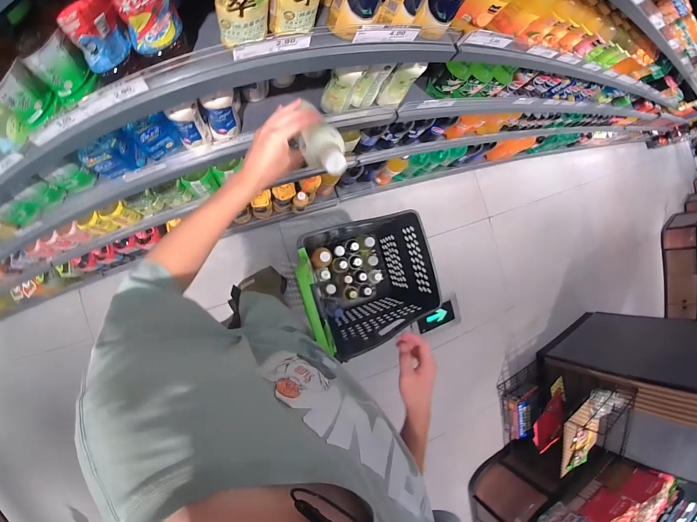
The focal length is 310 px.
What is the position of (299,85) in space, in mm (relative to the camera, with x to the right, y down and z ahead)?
(-111, -397, 607)

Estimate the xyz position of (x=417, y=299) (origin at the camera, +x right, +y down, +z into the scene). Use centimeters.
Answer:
(27.5, 15.3, 120.5)

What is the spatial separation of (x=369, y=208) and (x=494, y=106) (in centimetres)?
86.5

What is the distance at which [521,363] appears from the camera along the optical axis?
5.922ft

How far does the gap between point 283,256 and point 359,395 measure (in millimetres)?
1131

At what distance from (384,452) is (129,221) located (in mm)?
936

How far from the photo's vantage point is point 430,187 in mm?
1556

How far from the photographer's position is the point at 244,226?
128.1cm

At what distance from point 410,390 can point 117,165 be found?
2.133 feet

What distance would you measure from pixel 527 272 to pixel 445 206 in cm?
84.7

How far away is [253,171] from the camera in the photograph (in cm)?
41.3

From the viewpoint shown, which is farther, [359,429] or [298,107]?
[298,107]

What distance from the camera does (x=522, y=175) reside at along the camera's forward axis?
70.72 inches

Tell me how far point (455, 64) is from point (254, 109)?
457mm

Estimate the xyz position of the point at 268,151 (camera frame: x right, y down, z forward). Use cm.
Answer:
(-11.4, -15.6, 40.9)

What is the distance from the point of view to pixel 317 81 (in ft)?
2.008

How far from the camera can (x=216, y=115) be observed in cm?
44.7

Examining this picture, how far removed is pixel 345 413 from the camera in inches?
12.37

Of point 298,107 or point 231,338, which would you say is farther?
point 298,107

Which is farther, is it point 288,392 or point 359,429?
point 359,429

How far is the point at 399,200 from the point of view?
5.060 ft
